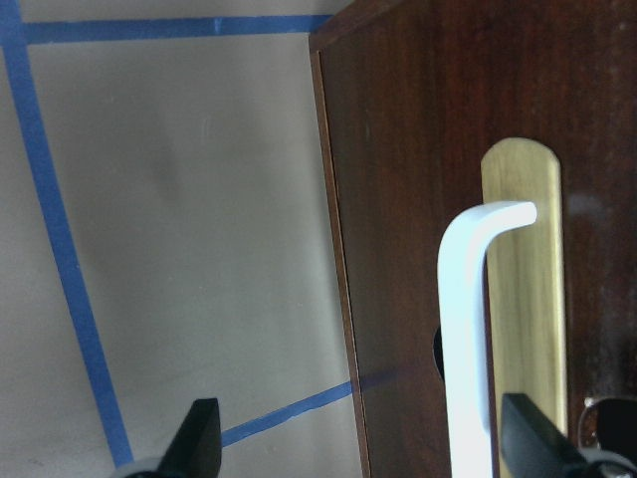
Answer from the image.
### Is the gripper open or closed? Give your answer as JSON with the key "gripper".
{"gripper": "open"}

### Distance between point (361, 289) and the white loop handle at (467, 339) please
5.2 inches.

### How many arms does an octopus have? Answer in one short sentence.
An octopus has eight arms.

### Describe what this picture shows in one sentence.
A robot gripper is near a dark brown wooden panel with a white handle on a gold-coloured plate, above a pale surface marked with blue tape.

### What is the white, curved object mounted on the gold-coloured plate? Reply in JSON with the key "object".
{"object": "handle"}

